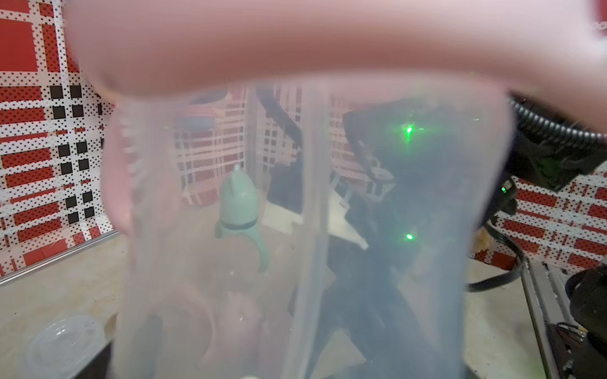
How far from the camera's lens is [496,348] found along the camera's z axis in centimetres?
45.0

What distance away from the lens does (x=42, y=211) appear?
485mm

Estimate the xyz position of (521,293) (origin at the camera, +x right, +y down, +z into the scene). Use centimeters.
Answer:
(38.6, 17.0, 56.8)

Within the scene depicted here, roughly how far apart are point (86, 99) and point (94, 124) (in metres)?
0.048

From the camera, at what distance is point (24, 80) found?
15.74 inches

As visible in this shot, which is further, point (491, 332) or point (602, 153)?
point (491, 332)

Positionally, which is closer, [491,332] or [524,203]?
[491,332]

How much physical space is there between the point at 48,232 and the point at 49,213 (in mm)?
36

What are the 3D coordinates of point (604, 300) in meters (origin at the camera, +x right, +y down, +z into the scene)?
(0.324, 0.111, 0.354)

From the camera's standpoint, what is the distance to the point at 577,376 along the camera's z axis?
0.395 meters

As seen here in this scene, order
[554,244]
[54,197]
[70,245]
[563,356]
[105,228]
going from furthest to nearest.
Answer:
[554,244], [105,228], [70,245], [54,197], [563,356]

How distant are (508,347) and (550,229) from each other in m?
0.308

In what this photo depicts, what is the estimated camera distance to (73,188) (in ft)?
1.710

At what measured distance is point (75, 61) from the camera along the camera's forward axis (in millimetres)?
452

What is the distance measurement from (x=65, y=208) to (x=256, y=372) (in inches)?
25.48

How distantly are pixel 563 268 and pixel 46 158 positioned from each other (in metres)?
1.028

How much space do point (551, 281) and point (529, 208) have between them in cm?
13.3

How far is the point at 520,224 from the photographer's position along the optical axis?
25.96 inches

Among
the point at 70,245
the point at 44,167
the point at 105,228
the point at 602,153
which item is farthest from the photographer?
the point at 105,228

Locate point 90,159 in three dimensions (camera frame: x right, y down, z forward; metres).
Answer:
(-0.439, -0.057, 0.533)

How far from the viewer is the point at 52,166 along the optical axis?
0.476 metres

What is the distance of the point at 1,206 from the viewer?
42.7 cm

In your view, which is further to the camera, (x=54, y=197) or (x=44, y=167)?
(x=54, y=197)
